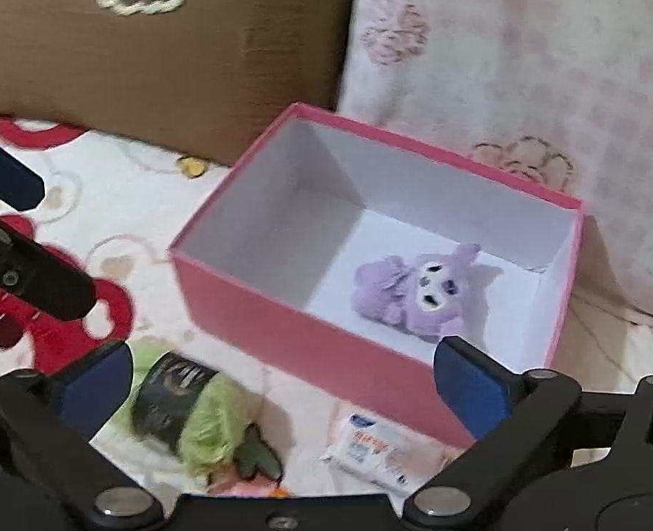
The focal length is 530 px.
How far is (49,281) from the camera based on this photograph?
15.4 centimetres

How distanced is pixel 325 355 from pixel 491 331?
0.174m

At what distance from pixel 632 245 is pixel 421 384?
248mm

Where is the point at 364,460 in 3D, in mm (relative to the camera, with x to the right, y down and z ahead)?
(30, 148, 390)

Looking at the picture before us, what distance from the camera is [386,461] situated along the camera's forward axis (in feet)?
1.282

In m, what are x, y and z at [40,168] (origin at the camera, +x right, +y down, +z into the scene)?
(-0.356, -0.118, 0.596)

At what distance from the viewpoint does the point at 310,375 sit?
0.431 metres

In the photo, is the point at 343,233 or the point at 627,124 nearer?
the point at 627,124

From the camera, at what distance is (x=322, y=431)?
0.423 metres

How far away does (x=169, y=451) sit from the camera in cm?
37.4

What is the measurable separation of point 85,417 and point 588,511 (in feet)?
0.303

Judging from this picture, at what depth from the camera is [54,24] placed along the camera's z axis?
54.6 cm

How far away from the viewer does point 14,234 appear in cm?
14.3

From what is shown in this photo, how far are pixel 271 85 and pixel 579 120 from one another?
290 millimetres

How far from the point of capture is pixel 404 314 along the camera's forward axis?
462 mm

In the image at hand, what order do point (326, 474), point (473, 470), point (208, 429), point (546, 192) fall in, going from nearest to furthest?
point (473, 470), point (208, 429), point (326, 474), point (546, 192)

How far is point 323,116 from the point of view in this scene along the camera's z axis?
49.4 cm

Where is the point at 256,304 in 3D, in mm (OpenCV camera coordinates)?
(-49, 28, 378)

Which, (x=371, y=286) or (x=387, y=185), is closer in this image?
(x=371, y=286)

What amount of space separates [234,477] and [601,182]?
1.287ft

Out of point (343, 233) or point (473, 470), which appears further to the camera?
point (343, 233)

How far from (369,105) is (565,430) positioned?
1.452 feet

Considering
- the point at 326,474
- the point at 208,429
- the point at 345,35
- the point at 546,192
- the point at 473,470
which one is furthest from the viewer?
the point at 345,35
